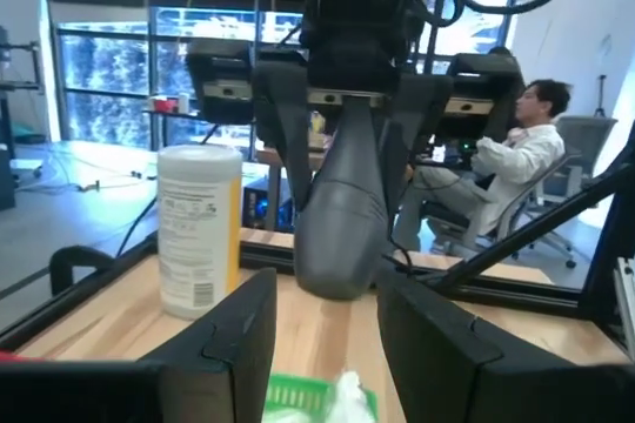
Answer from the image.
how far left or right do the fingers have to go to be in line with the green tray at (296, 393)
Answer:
1.1 centimeters to the left
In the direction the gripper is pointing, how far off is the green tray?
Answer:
roughly 16.0 centimeters
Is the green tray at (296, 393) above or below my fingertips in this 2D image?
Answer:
below
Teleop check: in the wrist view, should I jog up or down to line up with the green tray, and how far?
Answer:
20.2 centimeters down
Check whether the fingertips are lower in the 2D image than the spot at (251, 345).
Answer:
no
